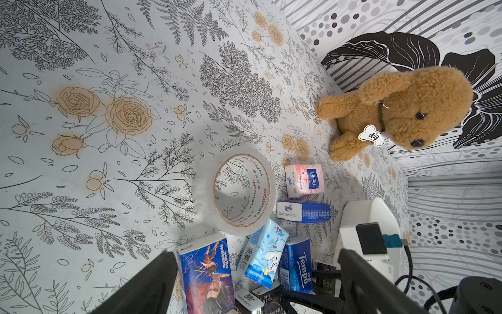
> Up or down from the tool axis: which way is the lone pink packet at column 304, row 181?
down
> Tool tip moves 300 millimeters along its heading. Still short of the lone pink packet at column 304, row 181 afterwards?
no
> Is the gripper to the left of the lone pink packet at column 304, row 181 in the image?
yes
